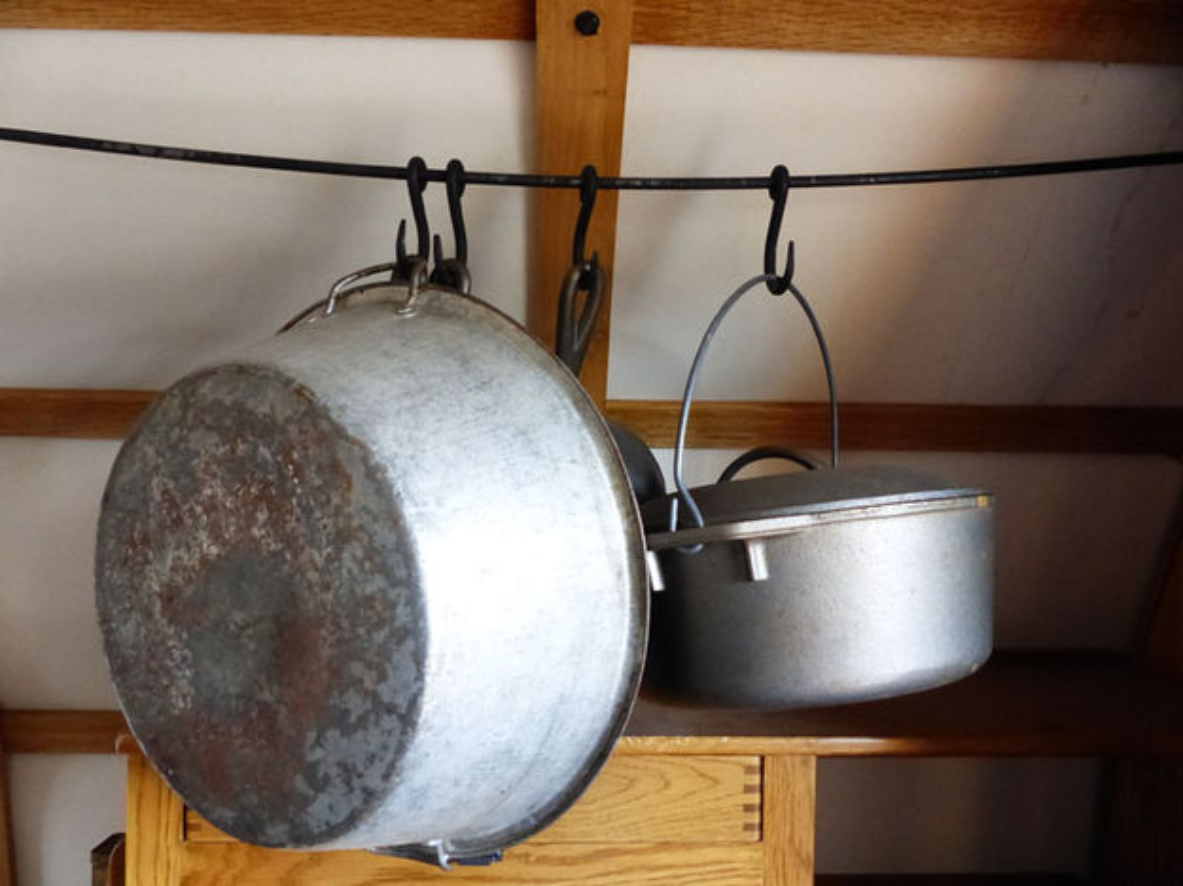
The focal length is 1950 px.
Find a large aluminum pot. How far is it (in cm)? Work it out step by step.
Position in the image: (375, 580)
Edges: (370, 847), (387, 267)
Apparent size = sqrt((387 - 370)**2 + (847 - 267)**2) = 580 px
Real size ~ 39.7 cm
Distance from the camera = focal length * real size / apparent size = 1950 * 39.7 / 580 = 133.5 cm
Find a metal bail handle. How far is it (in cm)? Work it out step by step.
Position in the image: (689, 396)
Edges: (682, 551), (792, 283)
Apparent size = sqrt((792 - 682)**2 + (551 - 283)**2) = 290 px
Real size ~ 20.6 cm
Distance from the camera = focal length * real size / apparent size = 1950 * 20.6 / 290 = 138.5 cm
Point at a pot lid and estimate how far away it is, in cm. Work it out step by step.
Position in the image: (809, 496)
Edges: (642, 508), (979, 489)
Apparent size = sqrt((979 - 642)**2 + (508 - 489)**2) = 338 px
Real size ~ 24.1 cm
Distance from the camera = focal length * real size / apparent size = 1950 * 24.1 / 338 = 139.0 cm
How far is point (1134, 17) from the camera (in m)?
1.584
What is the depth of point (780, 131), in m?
1.669
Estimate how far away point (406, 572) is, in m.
1.273
